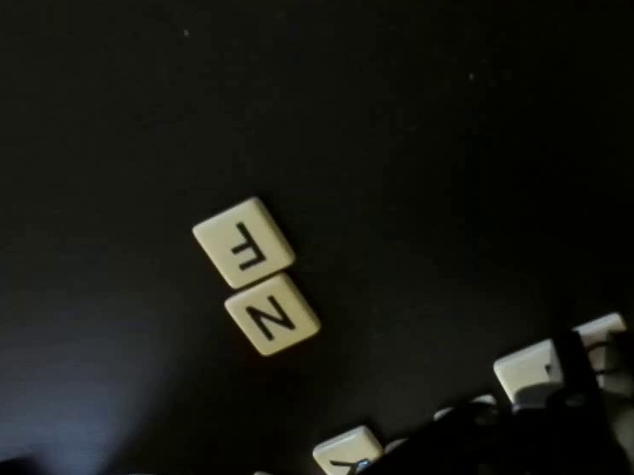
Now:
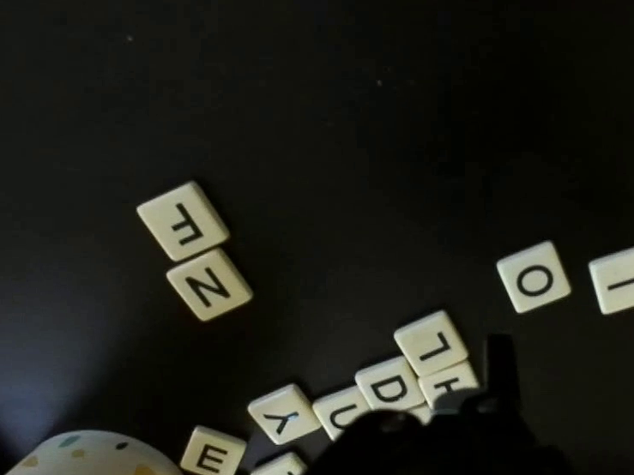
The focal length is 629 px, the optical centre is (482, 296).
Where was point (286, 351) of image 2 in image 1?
[355, 392]
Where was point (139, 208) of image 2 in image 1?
[195, 229]
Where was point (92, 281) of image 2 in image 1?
[143, 312]
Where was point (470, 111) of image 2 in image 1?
[577, 108]
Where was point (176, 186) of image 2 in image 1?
[236, 203]
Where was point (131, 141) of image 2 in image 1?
[186, 153]
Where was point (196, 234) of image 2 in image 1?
[258, 257]
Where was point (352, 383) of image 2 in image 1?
hidden
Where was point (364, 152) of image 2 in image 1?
[450, 159]
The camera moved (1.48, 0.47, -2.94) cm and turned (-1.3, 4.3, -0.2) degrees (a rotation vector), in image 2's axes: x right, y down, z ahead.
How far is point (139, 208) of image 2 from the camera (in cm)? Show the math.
Same point in image 1: (195, 229)
Lens distortion: small
Corrected for the turn = (195, 229) rotated by (1.3, -4.3, 0.2) degrees = (135, 211)
Disparity in x = 135 − 139 = -4 px, too small to triangulate
Estimated depth ≈ 18.3 cm
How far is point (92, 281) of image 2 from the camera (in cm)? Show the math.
Same point in image 1: (143, 312)
Lens distortion: small
Corrected for the turn = (143, 312) rotated by (1.3, -4.3, 0.2) degrees = (79, 297)
Disparity in y = 297 − 281 = 16 px
Pixels from centre = 297 − 296 = 1 px
Depth = (focal length × move down − pixels from centre × move ahead) / disparity = (629 × 0.47 − 1 × (-2.94)) / 16 = (295.63 − (-2.94)) / 16 = 298.57 / 16 = 18.7 cm
